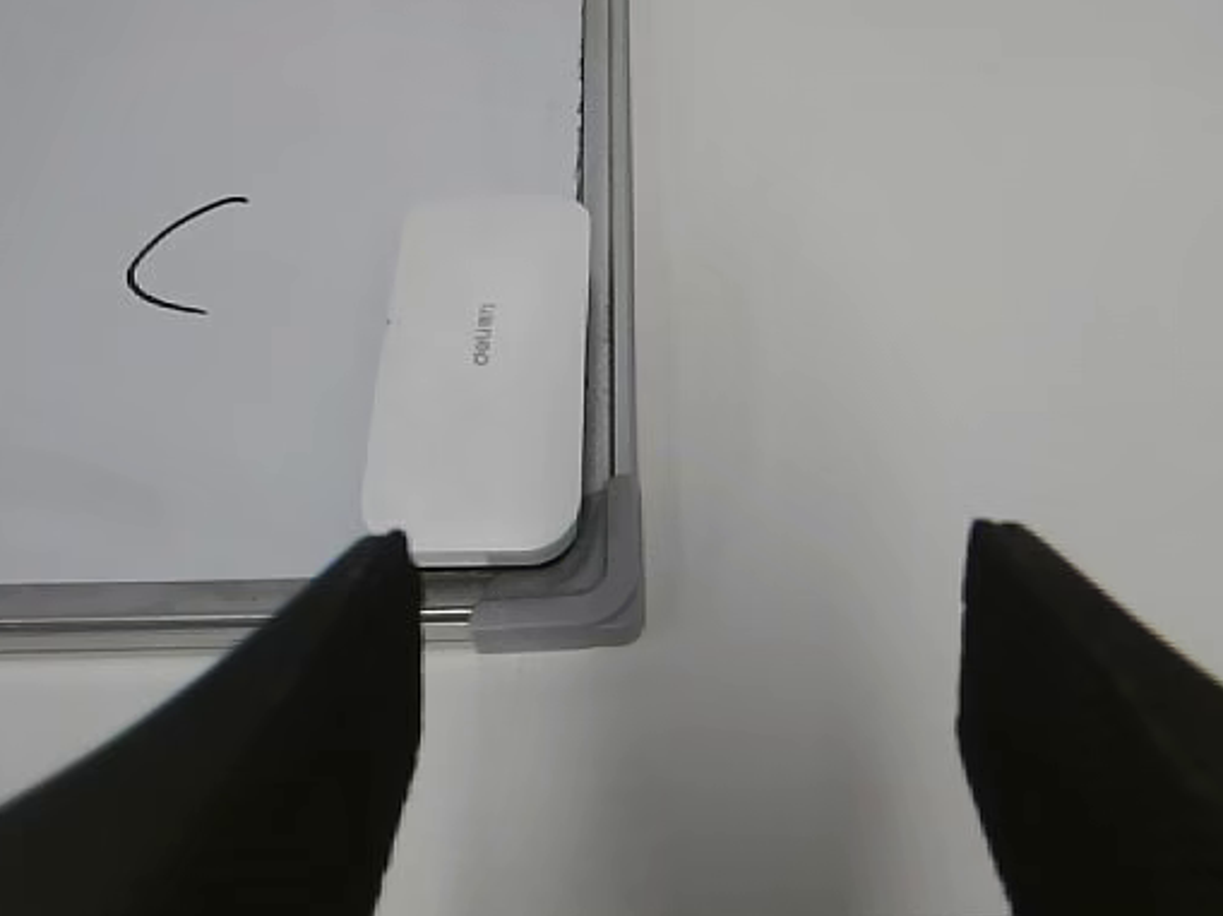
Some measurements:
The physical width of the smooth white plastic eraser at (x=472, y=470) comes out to 6 centimetres.
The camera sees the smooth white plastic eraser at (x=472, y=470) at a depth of 33 centimetres.
